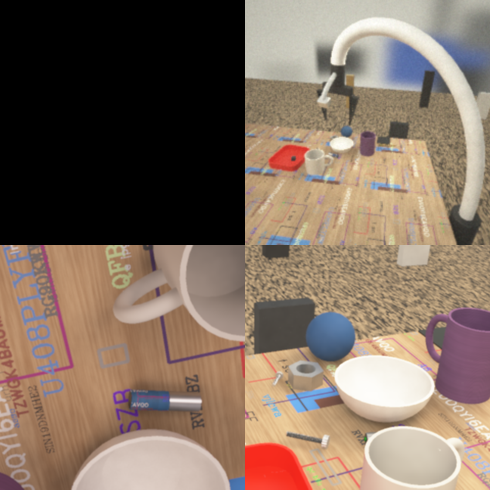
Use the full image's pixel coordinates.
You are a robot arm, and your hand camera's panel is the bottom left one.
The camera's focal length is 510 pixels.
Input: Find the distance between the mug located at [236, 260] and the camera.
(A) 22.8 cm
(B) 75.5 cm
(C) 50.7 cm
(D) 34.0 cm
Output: D
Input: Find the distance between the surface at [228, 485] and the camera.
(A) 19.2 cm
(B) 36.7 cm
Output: B
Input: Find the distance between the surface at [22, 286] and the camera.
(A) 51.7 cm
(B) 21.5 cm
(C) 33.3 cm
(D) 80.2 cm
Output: C
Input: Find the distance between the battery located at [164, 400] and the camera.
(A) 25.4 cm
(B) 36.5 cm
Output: B
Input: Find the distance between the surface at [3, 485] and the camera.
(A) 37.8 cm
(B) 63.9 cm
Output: A
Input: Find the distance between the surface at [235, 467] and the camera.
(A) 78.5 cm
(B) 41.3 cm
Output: B
